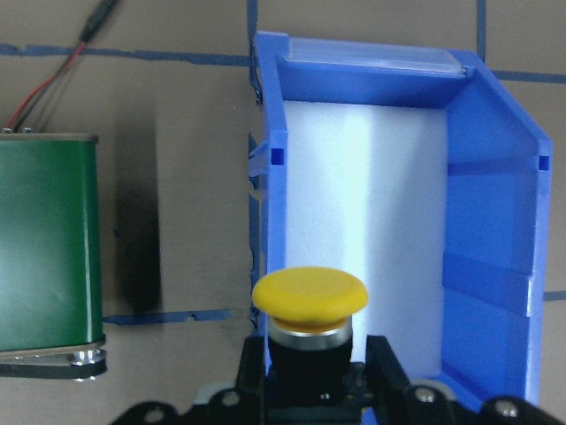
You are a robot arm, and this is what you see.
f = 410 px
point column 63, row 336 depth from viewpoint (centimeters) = 30.1
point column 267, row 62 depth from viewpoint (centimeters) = 30.9
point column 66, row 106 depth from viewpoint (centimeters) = 35.9
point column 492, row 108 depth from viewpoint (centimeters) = 33.8
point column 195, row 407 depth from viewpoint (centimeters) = 11.6
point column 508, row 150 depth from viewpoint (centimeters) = 32.2
